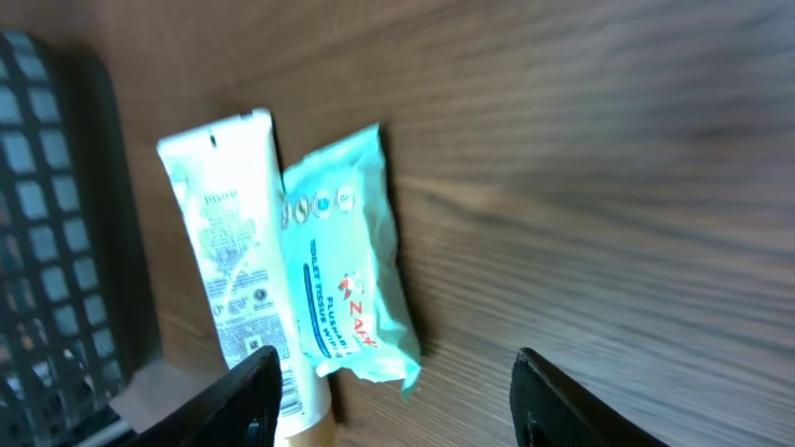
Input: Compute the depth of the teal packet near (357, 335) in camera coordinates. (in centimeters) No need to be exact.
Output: Roughly 19 cm.
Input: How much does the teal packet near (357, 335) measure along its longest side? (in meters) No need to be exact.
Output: Roughly 0.12 m.
